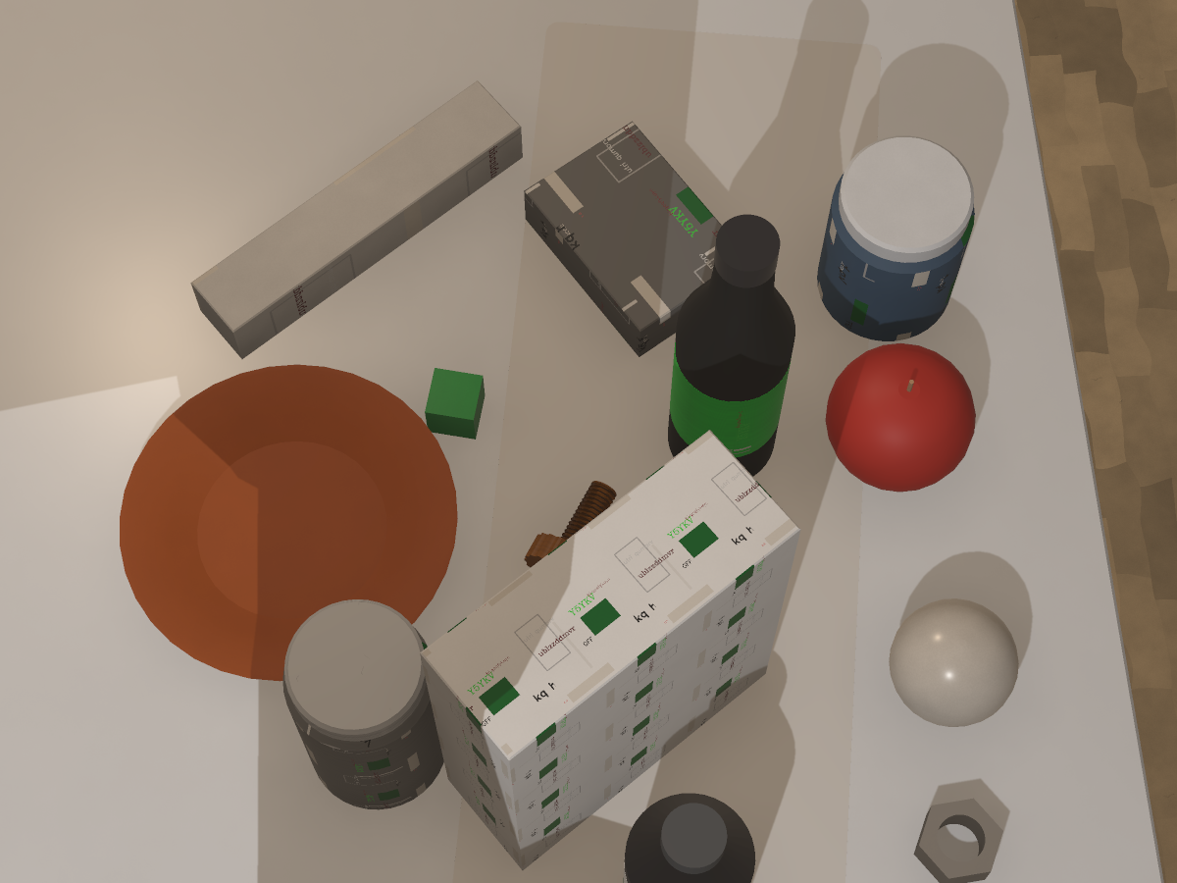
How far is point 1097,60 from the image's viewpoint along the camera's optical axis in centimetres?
212.4

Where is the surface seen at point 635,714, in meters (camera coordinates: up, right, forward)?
(-0.129, 0.022, 1.082)

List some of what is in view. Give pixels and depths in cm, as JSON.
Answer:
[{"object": "bottle", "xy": [689, 843], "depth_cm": 104.1}, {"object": "plate", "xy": [283, 512], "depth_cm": 125.8}]

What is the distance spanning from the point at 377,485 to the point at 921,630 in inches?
12.20

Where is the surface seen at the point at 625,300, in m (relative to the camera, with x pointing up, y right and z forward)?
(0.078, 0.020, 1.273)

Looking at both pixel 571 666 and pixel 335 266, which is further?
pixel 335 266

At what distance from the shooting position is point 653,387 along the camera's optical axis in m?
1.291

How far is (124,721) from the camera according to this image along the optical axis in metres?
1.216

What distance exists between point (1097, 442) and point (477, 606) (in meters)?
0.892

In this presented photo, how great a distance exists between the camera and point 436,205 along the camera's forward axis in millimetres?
1318

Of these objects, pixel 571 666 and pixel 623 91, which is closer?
pixel 571 666

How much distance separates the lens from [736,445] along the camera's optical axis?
121.6cm

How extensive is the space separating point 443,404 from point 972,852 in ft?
1.214

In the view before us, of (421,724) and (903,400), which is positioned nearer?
(421,724)

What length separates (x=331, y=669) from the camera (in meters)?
1.079

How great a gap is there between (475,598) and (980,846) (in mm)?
298

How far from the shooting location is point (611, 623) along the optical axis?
1.005 meters

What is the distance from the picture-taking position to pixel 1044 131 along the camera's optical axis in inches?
82.47
